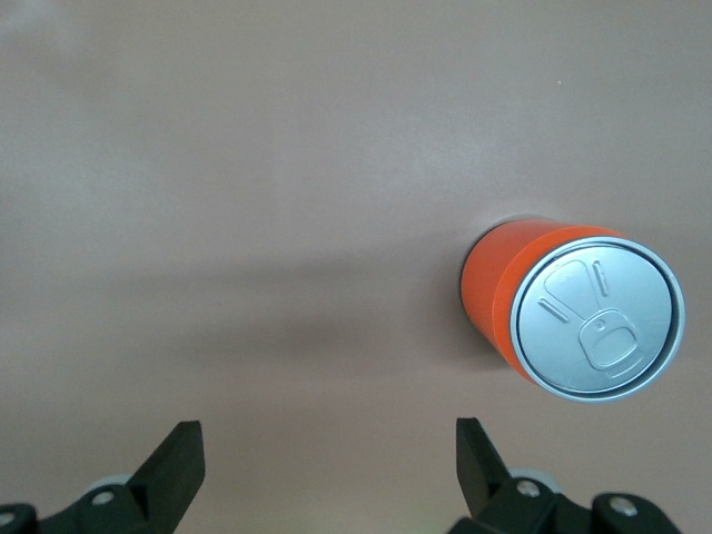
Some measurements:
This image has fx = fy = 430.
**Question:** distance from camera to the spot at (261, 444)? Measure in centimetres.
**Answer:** Its depth is about 67.2 cm.

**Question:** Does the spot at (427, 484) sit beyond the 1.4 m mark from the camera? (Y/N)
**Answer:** N.

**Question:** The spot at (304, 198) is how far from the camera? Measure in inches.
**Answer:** 24.1 in, roughly.

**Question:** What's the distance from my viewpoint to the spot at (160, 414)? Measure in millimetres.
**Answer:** It's 672 mm away.

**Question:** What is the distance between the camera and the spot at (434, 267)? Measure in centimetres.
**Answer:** Close to 62.0 cm.

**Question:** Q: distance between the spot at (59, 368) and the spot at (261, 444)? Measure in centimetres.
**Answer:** Around 33.9 cm, point to point.

